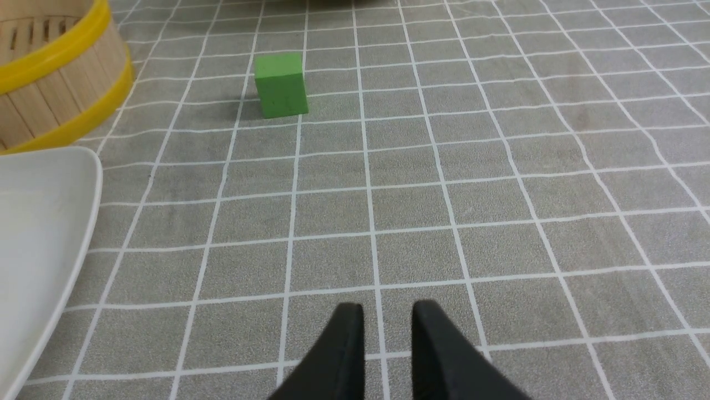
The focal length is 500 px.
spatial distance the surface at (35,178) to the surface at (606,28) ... 45.4 cm
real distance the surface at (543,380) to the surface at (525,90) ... 23.2 cm
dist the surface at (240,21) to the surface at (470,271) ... 36.2 cm
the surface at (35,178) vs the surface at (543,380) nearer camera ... The surface at (543,380)
